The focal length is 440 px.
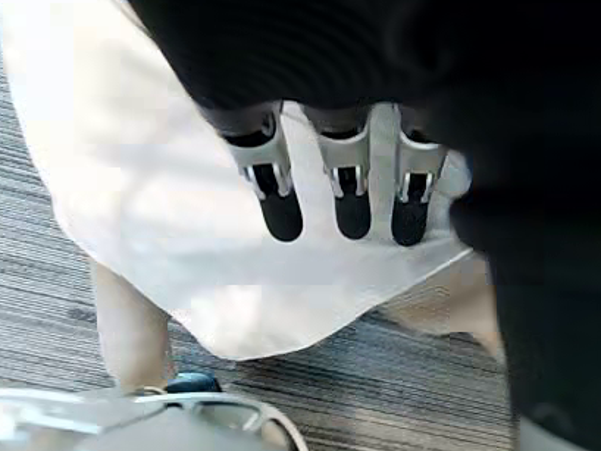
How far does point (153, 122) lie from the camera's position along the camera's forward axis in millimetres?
184

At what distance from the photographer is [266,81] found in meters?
0.08

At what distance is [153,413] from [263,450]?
0.207 feet

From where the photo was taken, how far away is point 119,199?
0.19 meters

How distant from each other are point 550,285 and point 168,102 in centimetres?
16.7

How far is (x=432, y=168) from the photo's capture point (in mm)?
146

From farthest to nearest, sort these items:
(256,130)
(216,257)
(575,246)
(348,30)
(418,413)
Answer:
(418,413) > (216,257) > (256,130) > (348,30) > (575,246)

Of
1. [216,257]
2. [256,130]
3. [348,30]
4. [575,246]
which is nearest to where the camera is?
[575,246]

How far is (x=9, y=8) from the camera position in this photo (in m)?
0.18

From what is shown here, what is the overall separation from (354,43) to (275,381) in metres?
0.44

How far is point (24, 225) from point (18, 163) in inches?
2.49

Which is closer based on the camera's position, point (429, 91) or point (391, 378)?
point (429, 91)

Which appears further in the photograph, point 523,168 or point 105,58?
point 105,58

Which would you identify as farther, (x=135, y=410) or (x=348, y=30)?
(x=135, y=410)

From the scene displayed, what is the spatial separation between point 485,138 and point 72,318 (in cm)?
50.6

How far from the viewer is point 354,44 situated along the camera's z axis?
0.06 meters

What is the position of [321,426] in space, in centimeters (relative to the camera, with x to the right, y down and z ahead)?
(2.0, 21.0, 44.4)

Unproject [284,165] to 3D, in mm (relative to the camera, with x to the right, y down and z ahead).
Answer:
(-5, -20, 160)

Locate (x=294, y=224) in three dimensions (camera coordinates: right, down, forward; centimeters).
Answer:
(-0.2, 0.0, 16.3)

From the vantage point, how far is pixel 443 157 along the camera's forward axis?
0.478 feet

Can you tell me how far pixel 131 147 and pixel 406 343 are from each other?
0.37 meters

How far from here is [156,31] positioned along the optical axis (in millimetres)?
74

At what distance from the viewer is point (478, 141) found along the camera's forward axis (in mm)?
46
